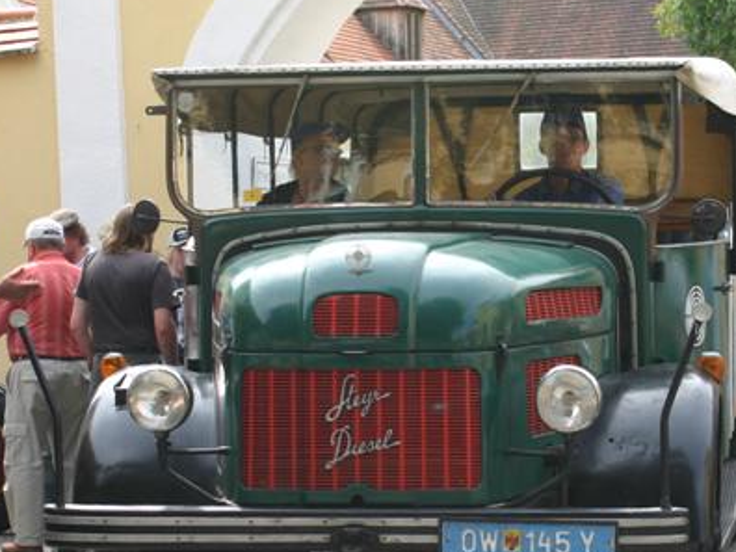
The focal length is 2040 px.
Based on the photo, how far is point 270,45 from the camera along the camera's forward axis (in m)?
12.2

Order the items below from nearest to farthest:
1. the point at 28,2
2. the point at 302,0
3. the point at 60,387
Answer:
1. the point at 60,387
2. the point at 302,0
3. the point at 28,2

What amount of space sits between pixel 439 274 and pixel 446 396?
0.40 meters

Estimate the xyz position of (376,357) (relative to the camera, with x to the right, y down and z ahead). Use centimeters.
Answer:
(3, 25, 633)

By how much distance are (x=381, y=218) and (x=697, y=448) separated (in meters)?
1.53

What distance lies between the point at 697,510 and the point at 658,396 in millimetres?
471

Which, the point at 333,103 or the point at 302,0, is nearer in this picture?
the point at 333,103

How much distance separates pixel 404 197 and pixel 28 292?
7.68ft

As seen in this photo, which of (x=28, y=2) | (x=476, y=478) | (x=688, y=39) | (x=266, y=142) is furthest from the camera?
(x=688, y=39)

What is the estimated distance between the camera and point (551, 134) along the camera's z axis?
7.31 meters

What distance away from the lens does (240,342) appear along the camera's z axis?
21.2ft

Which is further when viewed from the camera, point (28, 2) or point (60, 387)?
point (28, 2)

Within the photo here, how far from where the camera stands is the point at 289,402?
6.40 m

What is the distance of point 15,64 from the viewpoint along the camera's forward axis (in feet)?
40.9

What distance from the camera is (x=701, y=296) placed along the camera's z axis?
24.9 feet

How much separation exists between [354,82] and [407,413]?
60.9 inches

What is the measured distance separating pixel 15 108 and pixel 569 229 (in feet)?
20.0

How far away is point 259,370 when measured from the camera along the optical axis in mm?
6422

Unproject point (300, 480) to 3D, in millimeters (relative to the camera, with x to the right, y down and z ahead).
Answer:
(-213, 641, 6382)

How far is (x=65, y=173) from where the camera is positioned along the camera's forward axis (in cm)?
1229

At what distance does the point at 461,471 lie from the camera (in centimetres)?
630

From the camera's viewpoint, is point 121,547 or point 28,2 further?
point 28,2

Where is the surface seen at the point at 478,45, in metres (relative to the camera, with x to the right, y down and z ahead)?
(2.34, -4.87, 43.20)
